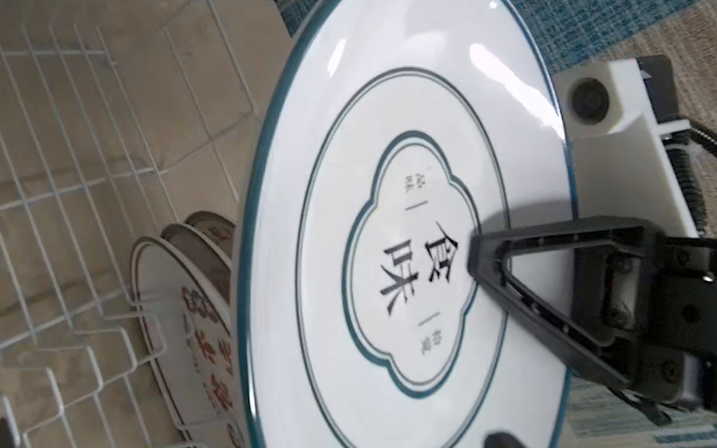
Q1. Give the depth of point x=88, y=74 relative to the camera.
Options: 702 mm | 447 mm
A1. 447 mm

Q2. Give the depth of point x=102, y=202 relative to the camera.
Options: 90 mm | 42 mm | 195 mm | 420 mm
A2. 420 mm

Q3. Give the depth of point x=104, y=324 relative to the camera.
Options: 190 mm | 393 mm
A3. 393 mm

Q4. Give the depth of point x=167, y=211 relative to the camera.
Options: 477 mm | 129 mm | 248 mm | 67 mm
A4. 477 mm

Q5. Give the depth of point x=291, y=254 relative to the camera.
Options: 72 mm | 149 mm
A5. 149 mm

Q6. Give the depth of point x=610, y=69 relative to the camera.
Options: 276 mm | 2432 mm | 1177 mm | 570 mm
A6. 276 mm

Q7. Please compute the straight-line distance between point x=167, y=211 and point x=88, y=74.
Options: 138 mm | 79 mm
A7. 138 mm

